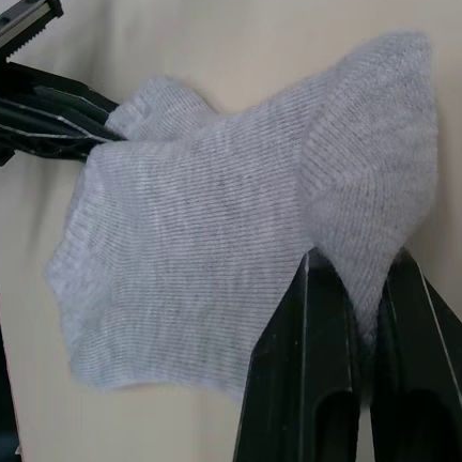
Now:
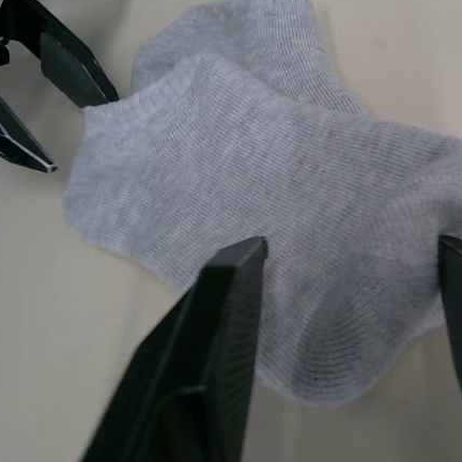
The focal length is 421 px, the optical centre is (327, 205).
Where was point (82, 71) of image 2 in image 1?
moved
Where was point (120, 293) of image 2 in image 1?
[146, 407]
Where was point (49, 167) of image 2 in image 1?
moved
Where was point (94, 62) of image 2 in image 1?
moved
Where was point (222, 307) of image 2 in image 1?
on the gripper
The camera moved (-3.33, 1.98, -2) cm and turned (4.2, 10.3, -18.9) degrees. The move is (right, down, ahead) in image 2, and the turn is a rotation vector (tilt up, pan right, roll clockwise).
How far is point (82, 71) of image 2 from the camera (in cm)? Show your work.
Same point in image 1: it moved, so can't triangulate
Estimated depth ≈ 17.9 cm
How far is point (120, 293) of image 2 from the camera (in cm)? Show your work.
Same point in image 1: (146, 407)
Lens distortion: small
With the camera's turn undone = (146, 407) rotated by (-4.2, -10.3, 18.9) degrees = (-33, 378)
Parallax in x = -33 − 120 = -153 px
Pixels from centre = -33 − 327 = -360 px
Depth = (focal length × move right − pixels from centre × move ahead) ÷ parallax = (421 × (-3.33) − (-360) × (-2)) ÷ (-153) = (-1401.93 − 720) ÷ (-153) = -2121.93 ÷ (-153) = 13.9 cm
